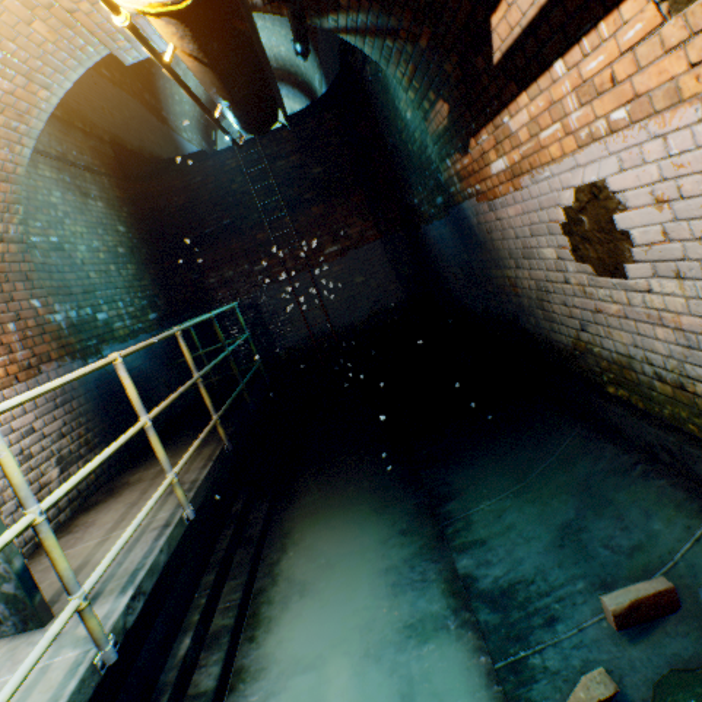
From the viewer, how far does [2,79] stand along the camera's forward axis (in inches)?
143

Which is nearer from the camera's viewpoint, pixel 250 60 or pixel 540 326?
pixel 250 60

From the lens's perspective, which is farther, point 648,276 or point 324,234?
point 324,234

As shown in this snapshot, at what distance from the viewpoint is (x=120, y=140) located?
885cm

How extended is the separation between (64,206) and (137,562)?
509cm

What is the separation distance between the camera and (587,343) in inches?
133

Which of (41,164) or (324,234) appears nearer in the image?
(41,164)

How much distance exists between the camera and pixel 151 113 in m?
11.4

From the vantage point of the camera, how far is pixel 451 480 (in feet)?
13.7

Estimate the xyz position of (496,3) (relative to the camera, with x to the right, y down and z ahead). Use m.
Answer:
(0.80, -1.92, 2.44)

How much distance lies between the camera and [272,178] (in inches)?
336

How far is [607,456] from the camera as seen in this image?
313 cm

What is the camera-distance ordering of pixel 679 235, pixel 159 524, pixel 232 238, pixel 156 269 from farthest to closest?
1. pixel 232 238
2. pixel 156 269
3. pixel 159 524
4. pixel 679 235

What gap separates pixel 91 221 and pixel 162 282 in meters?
1.89

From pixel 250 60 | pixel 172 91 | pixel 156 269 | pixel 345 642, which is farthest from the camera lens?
pixel 172 91

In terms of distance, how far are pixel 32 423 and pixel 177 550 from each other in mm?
2054

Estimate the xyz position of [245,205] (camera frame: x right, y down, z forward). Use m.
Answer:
(-2.03, -2.86, 8.91)

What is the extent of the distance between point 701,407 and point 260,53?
120 inches

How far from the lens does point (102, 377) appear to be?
5.62 m

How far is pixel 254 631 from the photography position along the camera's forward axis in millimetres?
3559

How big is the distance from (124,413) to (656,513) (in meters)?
5.48

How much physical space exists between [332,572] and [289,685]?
0.93 metres

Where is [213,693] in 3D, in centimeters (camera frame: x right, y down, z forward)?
(-83, 207, 300)
